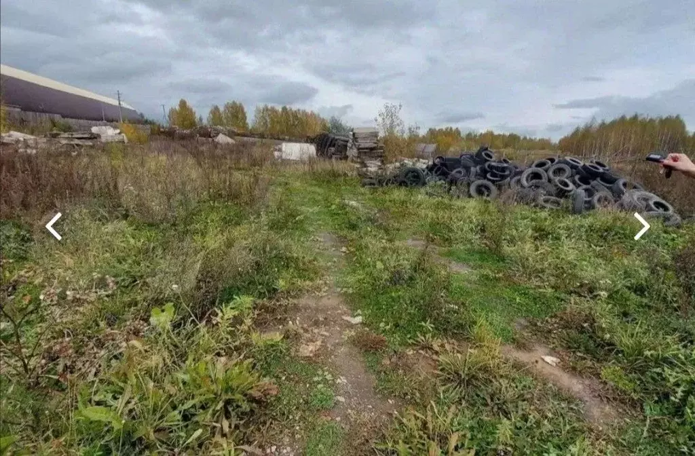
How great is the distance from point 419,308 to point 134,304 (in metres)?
2.71

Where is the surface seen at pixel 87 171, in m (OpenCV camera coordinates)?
(-4.71, -1.03, 6.43)

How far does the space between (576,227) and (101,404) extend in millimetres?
6839

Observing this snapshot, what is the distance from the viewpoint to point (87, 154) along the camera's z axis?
947cm

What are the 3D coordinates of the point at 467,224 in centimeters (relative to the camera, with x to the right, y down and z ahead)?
(214, -5, 630)

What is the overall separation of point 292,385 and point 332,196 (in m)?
6.71

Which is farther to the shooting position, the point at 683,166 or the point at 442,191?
the point at 442,191

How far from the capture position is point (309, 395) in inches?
98.1

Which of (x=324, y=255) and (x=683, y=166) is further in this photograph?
(x=324, y=255)

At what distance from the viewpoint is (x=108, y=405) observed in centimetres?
214

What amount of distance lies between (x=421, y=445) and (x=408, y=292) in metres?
1.86

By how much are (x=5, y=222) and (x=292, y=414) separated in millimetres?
4974

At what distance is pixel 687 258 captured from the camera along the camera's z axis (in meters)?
4.34

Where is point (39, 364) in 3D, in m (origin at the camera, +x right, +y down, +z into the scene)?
(-2.17, 0.96, 2.49)

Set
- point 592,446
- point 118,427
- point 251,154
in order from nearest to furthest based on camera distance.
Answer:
point 118,427, point 592,446, point 251,154

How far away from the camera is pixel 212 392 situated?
7.26 feet

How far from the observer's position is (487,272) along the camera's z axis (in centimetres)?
457

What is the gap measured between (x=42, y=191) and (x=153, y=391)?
4725 millimetres

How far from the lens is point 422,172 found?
34.1 ft

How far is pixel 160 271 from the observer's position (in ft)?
11.7

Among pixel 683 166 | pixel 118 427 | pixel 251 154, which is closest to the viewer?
pixel 118 427

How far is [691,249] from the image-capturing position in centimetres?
462

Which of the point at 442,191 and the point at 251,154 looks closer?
the point at 442,191
